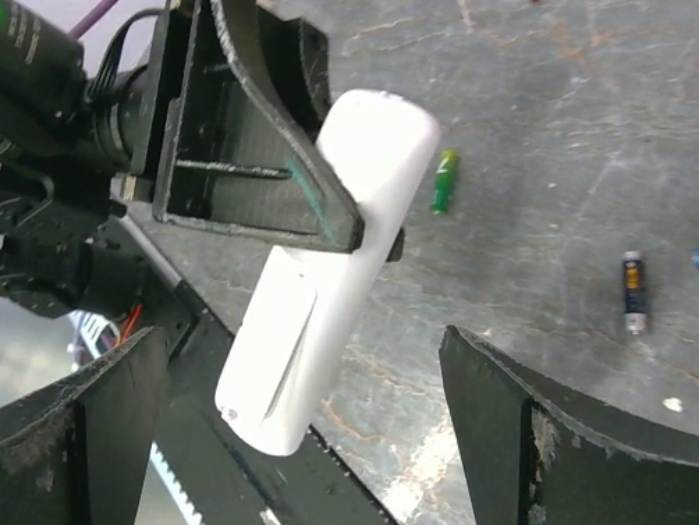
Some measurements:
The direct distance between the surface at (215, 224) and the surface at (113, 500) works out to 11.3 cm.
The surface at (531, 99) has a depth from the camera of 35.8 cm.
Comparing how far the surface at (215, 224) and the surface at (148, 314) are from the camera, the nearer is the surface at (215, 224).
The estimated depth of the surface at (560, 457) from the camera is 8.3 cm.
Of the surface at (113, 500) and the surface at (180, 333), the one sitting further away is the surface at (180, 333).
The distance between the camera and the surface at (261, 258) comes out to 44.5 cm.
